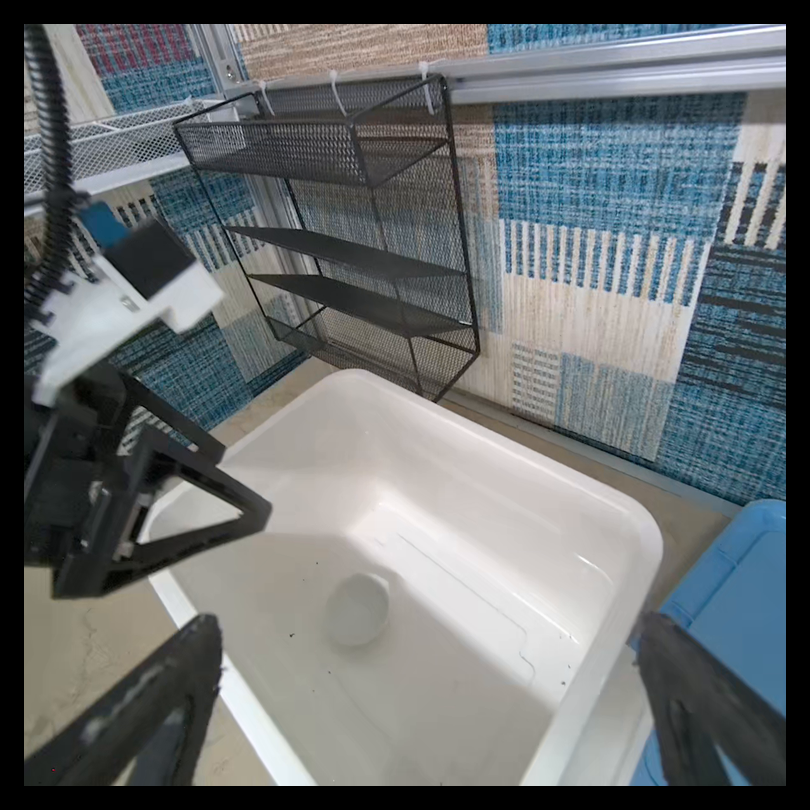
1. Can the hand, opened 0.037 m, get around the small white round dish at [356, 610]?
No
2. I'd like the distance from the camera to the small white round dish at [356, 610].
Looks like 0.431 m.
